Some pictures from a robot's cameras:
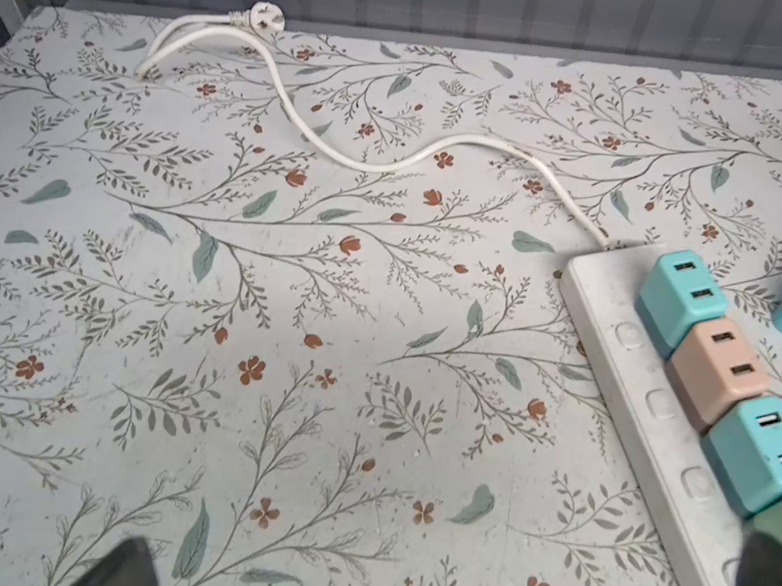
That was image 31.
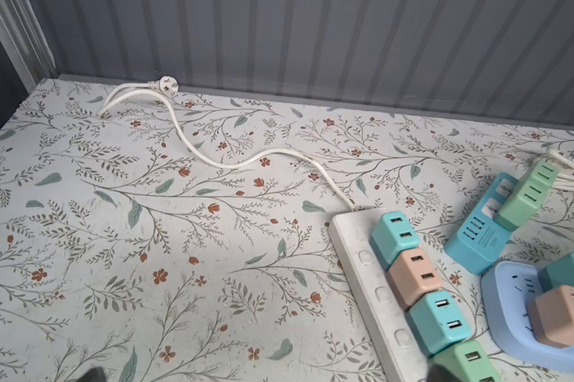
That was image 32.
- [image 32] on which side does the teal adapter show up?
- Right.
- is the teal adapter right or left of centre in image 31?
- Right.
